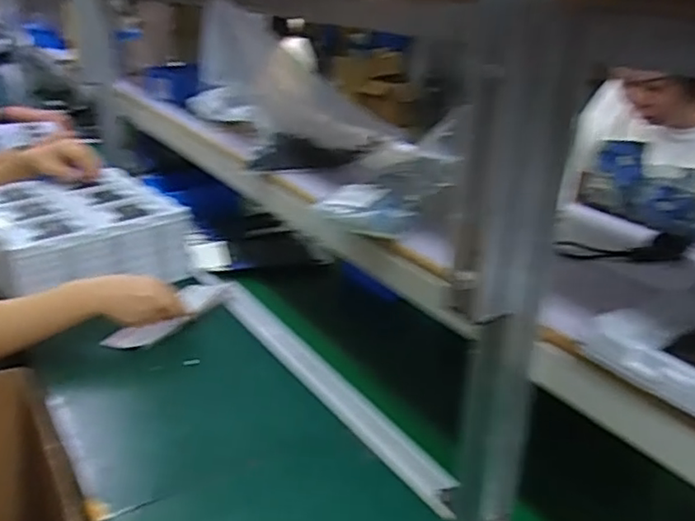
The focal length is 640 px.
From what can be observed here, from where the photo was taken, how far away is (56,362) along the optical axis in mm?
879

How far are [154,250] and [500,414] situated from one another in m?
0.679

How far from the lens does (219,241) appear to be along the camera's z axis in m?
1.204

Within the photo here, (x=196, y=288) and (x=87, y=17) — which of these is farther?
(x=87, y=17)

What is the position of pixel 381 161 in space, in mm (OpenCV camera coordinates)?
(51, -148, 968)

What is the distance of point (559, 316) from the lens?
1.754ft

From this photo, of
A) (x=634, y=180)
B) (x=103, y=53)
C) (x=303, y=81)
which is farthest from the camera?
(x=103, y=53)

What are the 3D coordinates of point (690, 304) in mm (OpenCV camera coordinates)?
(294, 38, 559)

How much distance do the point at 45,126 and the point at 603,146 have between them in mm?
1455

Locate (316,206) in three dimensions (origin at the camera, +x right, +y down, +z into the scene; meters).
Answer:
(-0.035, -0.062, 0.743)

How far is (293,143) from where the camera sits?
3.017 ft

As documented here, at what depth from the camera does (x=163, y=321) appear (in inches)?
36.06

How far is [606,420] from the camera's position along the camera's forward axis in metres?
0.518

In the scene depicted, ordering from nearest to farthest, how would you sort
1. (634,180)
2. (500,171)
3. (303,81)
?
(500,171) → (303,81) → (634,180)

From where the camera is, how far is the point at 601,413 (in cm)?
52.2

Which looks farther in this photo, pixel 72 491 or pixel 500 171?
pixel 72 491

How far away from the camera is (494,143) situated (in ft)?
1.520

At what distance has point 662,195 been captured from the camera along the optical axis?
48.76 inches

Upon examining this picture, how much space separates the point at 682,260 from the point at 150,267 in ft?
2.549

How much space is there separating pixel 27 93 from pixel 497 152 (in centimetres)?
239.7

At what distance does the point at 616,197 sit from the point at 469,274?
90.9 cm

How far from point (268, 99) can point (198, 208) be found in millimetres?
422

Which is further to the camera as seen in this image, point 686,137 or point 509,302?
point 686,137
